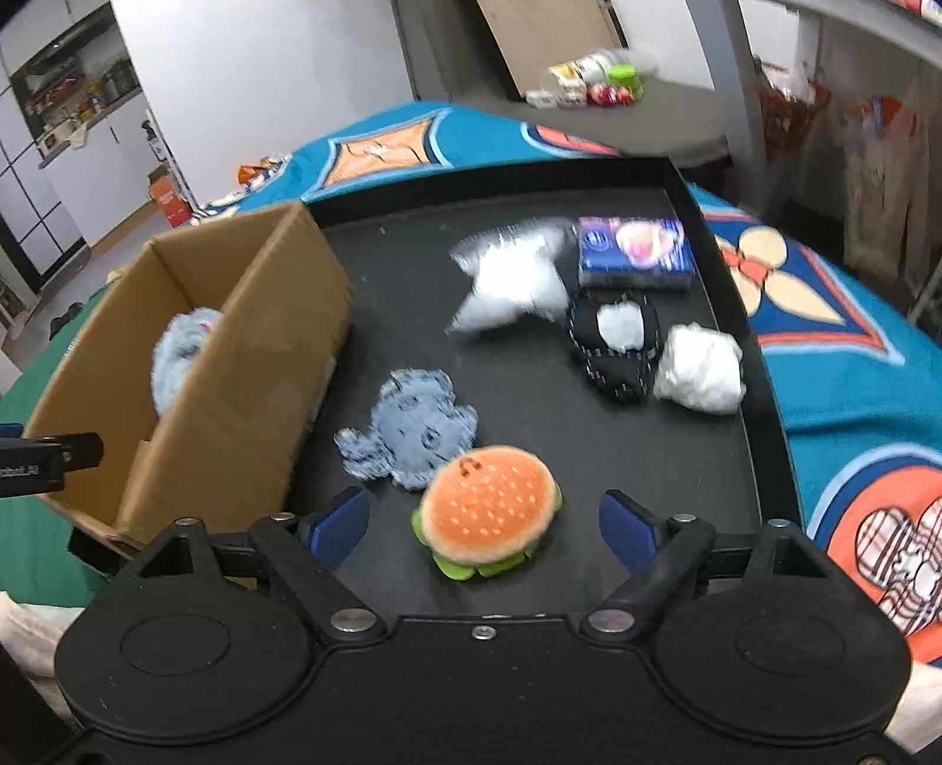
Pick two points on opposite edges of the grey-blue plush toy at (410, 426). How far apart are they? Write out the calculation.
Physical span ≈ 6.3 cm
Edge pixels: (353, 476), (452, 392)
Span in pixels = √((452 − 353)² + (476 − 392)²) = 130 px
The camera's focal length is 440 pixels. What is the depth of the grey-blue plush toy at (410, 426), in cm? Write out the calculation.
Distance from the camera = focal length × physical span ÷ span in pixels = 440 × 6.3 ÷ 130 = 21.3 cm
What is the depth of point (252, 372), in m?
0.173
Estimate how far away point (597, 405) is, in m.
0.214
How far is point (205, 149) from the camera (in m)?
1.034
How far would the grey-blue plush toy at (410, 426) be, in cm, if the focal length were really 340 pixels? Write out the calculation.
Distance from the camera = focal length × physical span ÷ span in pixels = 340 × 6.3 ÷ 130 = 16.5 cm
